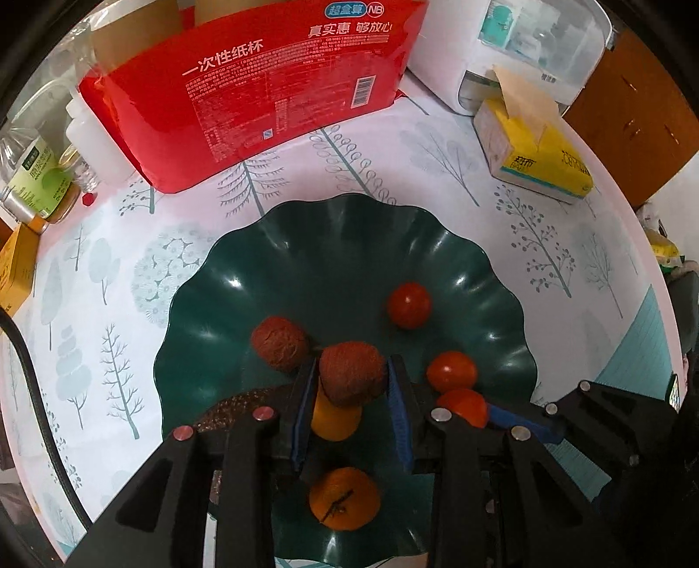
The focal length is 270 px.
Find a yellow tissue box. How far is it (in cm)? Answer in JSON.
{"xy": [533, 153], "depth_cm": 18.4}
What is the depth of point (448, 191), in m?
0.215
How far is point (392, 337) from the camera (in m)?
0.166
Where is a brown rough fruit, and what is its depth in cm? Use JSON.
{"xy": [279, 350], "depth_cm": 13.4}
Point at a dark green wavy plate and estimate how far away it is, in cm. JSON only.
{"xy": [331, 244], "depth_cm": 17.6}
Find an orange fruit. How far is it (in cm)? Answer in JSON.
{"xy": [335, 419], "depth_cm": 12.3}
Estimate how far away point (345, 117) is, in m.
0.233
